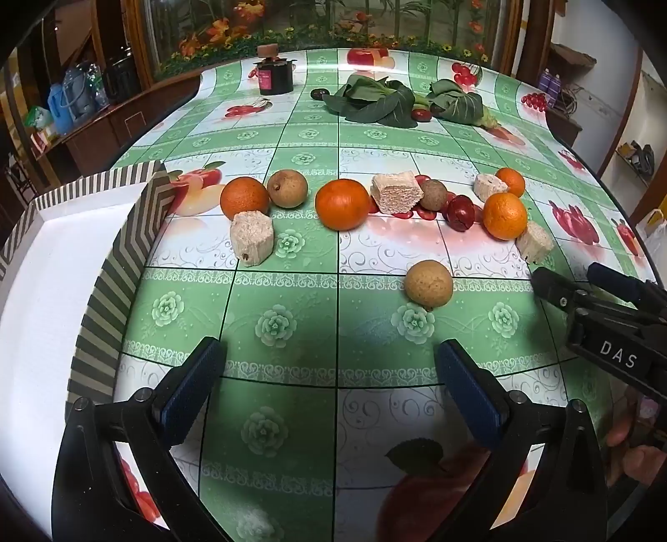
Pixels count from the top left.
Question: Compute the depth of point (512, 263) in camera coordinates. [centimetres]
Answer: 14.5

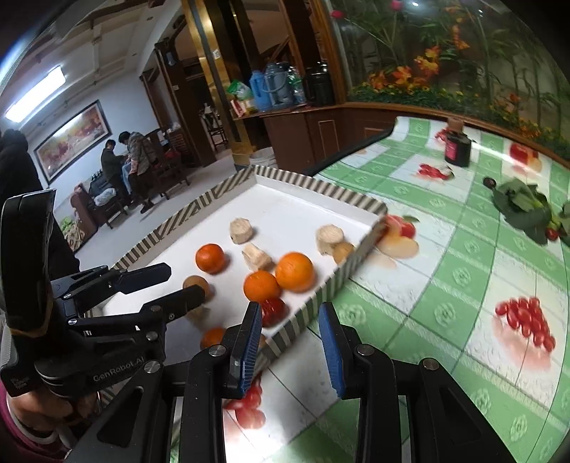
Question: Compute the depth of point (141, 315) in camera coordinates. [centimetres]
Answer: 10.9

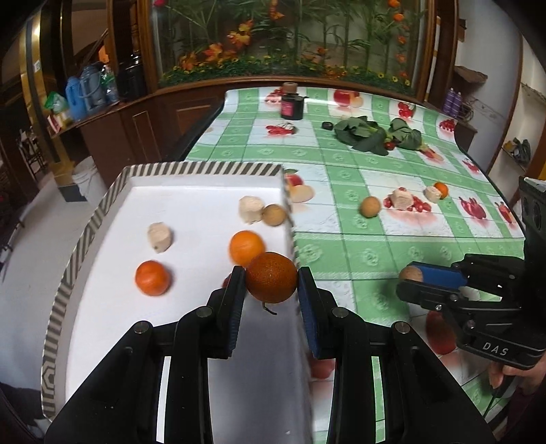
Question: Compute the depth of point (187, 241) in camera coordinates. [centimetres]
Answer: 21.1

